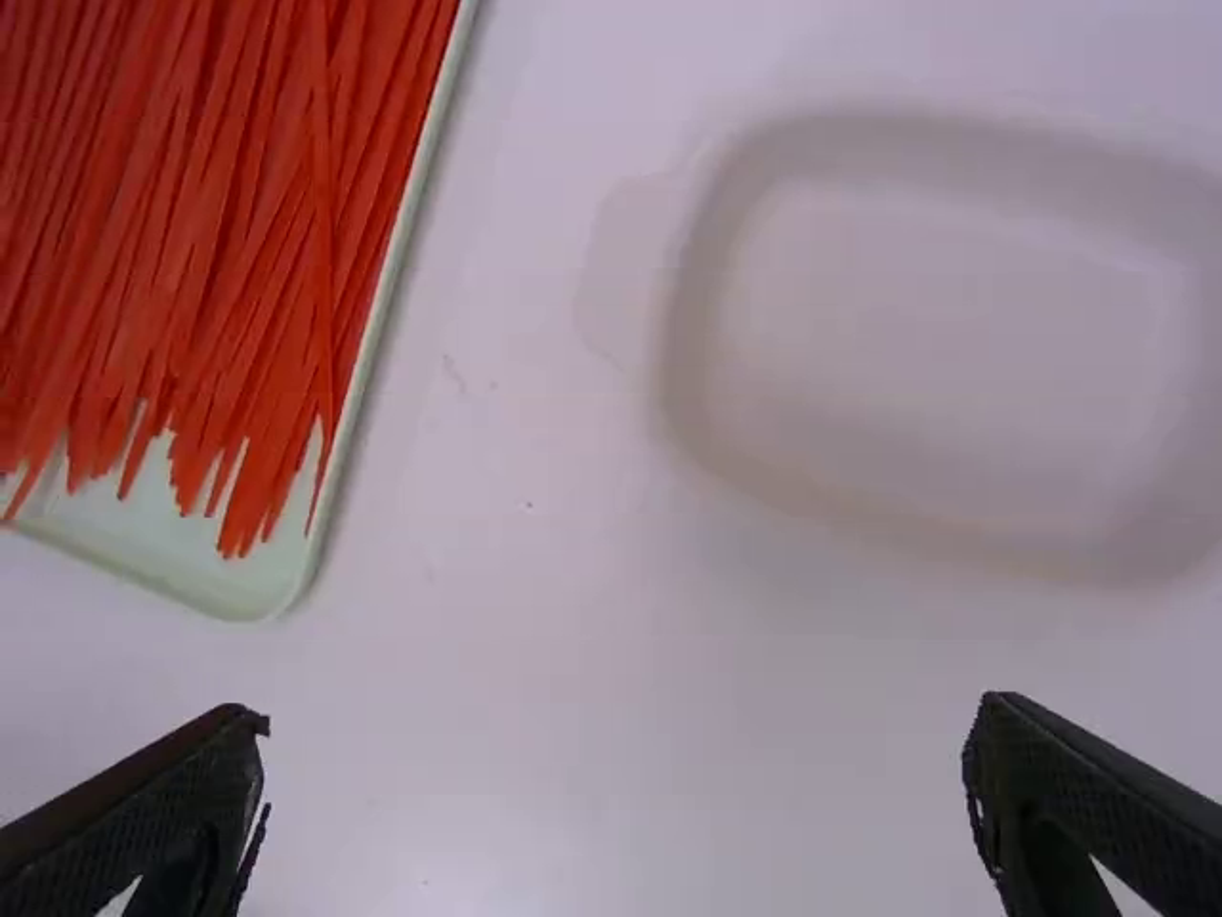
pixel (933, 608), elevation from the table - 0.0 centimetres
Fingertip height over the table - 18.6 centimetres
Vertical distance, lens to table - 27.7 centimetres
